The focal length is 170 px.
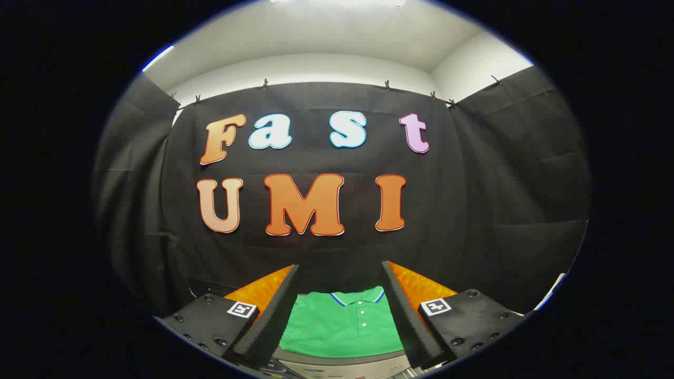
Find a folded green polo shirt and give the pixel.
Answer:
[342,326]

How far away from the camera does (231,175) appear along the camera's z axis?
73.6 cm

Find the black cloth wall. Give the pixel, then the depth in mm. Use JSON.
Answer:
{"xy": [474, 210], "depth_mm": 832}

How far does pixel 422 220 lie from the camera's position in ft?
2.774

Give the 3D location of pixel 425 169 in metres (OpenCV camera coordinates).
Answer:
(0.478, -0.148, 0.878)

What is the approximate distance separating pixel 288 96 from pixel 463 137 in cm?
119.9

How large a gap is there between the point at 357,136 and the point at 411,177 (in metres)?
0.380

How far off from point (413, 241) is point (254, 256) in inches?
33.58

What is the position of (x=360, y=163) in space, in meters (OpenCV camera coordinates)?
(0.094, -0.161, 0.827)

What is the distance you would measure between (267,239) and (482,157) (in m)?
1.388

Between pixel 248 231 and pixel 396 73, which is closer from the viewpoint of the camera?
pixel 248 231

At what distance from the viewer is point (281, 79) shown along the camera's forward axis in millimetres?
851

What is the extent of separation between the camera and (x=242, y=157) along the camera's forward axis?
750mm

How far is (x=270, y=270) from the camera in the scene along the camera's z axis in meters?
0.736

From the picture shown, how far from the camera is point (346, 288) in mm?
773

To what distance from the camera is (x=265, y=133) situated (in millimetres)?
771

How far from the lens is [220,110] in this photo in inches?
29.08
